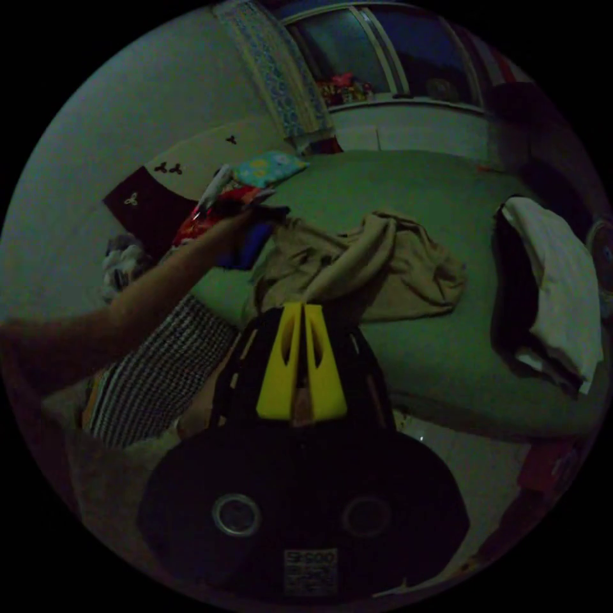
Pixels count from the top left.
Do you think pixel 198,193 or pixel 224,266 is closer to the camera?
pixel 224,266

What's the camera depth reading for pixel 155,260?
approx. 985mm

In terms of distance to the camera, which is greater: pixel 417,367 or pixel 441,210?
pixel 441,210

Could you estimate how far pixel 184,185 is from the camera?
approx. 976mm

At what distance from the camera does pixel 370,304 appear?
approx. 380mm

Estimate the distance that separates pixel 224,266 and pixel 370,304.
approx. 632mm

